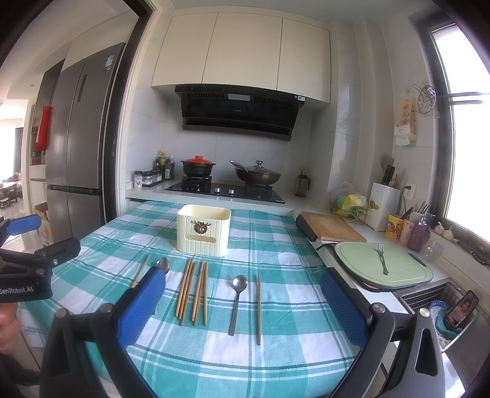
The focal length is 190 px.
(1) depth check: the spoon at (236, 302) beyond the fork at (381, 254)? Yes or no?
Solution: No.
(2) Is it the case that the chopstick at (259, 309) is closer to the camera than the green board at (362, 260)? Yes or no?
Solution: Yes.
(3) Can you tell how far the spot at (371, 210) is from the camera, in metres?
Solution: Around 0.864 m.
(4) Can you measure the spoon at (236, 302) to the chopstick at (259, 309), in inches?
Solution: Around 2.1 in.
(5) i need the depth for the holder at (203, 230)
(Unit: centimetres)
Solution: Around 54.5 cm.
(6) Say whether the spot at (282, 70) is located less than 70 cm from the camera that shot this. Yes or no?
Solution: No.
